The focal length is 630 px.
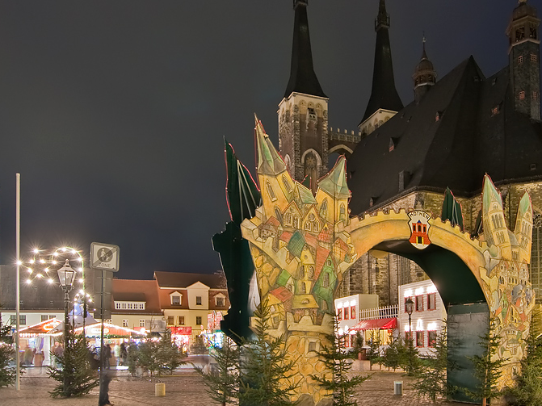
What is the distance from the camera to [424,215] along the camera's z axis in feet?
44.8

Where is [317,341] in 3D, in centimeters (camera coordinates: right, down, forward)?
(93, 275, 1251)

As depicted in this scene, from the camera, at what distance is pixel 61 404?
15998 mm

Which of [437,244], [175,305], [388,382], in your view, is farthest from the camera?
[175,305]

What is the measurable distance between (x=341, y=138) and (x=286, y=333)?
5495 cm

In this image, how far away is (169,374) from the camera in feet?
96.7

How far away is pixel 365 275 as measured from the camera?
48988 millimetres

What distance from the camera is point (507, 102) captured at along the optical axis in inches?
1684

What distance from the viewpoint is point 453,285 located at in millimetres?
15327

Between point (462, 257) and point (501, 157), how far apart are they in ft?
94.8

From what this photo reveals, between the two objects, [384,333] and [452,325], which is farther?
[384,333]

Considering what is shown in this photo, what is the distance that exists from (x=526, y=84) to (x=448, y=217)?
98.9 ft

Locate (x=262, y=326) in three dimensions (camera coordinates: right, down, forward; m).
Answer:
(-0.14, 2.28, 11.74)

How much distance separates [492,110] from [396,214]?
3348 centimetres

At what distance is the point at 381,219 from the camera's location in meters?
13.4

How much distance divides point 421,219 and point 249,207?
152 inches

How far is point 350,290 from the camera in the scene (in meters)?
50.9

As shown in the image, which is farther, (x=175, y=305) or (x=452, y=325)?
(x=175, y=305)

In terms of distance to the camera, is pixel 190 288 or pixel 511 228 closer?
pixel 511 228

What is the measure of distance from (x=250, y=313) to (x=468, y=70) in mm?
39645

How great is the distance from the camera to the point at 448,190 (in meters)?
16.9

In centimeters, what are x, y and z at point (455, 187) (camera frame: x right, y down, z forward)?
(1239, -103, 4204)

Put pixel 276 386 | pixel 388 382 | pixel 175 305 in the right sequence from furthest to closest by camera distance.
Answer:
pixel 175 305
pixel 388 382
pixel 276 386
